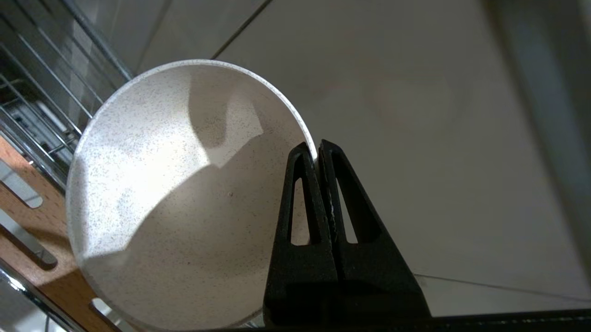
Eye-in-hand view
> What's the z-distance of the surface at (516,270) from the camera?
25.9 cm.
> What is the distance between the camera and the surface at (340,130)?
27.6 cm.
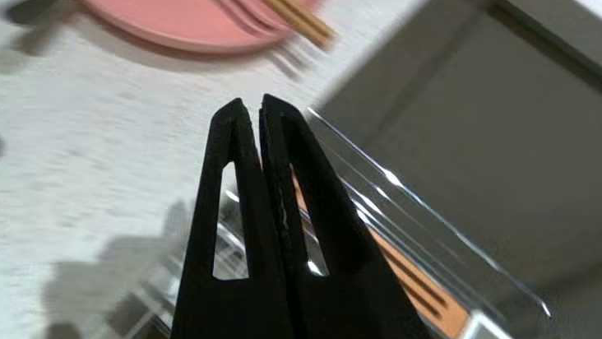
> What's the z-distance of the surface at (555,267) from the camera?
79.1 cm.
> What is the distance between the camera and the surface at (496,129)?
69.7 cm.
